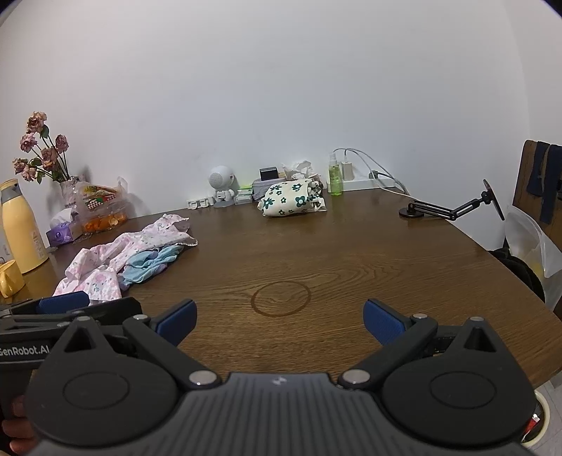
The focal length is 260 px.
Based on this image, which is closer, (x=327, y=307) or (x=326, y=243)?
(x=327, y=307)

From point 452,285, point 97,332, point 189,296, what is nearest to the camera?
point 97,332

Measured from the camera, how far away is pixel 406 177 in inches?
32.59

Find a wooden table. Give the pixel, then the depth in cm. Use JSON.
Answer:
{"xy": [351, 253], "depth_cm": 41.7}

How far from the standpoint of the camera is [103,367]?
0.051 meters

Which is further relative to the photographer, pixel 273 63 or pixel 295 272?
pixel 273 63

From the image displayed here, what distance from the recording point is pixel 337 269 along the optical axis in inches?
14.93

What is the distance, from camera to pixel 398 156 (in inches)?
31.63

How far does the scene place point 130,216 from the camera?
937 mm

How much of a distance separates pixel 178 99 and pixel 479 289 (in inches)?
37.96

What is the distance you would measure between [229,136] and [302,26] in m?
0.461

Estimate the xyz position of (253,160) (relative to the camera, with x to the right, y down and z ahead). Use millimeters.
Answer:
(-94, -260, 851)

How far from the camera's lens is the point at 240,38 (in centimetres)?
68.0

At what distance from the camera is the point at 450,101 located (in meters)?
0.702

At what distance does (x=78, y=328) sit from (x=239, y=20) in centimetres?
96.6

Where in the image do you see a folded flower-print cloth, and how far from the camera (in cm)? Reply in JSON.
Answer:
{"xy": [292, 198], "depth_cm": 62.1}

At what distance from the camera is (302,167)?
794 mm

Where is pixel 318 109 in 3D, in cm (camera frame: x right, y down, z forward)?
(11.7, -41.5, 77.0)

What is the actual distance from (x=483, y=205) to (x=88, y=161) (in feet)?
5.356
